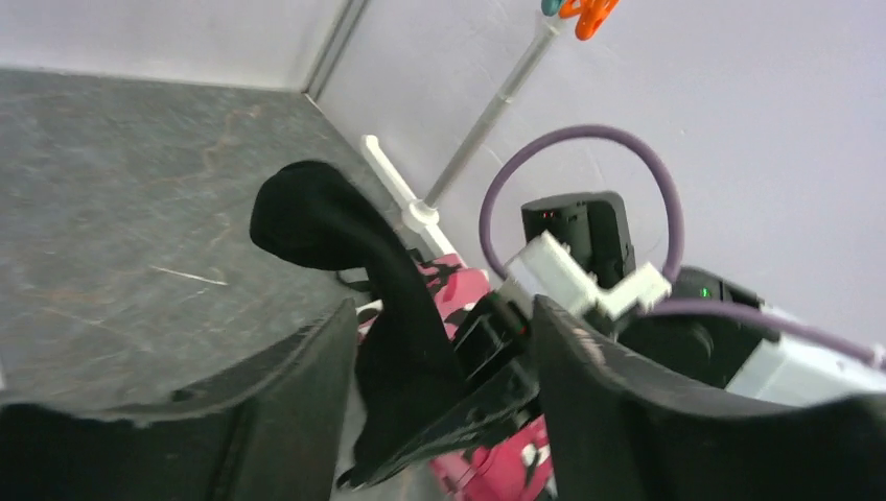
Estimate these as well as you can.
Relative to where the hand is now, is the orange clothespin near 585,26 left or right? Right.
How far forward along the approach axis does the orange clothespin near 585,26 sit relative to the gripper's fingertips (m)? 0.298 m.
